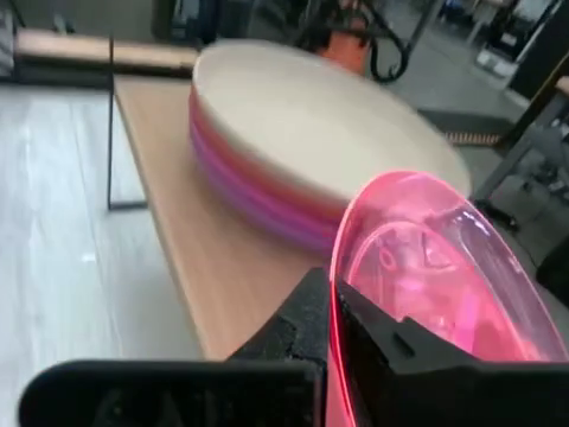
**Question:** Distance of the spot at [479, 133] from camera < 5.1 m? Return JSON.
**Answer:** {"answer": true}

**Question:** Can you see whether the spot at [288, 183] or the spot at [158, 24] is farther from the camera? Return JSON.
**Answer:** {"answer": "spot at [158, 24]"}

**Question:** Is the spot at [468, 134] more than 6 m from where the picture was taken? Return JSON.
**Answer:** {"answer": false}

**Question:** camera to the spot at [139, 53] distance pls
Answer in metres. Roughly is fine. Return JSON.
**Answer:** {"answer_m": 0.6}

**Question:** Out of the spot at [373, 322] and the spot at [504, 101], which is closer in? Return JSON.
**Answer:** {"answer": "spot at [373, 322]"}

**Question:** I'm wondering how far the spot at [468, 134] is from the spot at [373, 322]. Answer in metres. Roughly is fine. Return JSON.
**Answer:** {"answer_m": 3.2}

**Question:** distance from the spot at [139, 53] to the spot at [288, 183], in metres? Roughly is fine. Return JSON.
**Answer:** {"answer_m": 0.6}

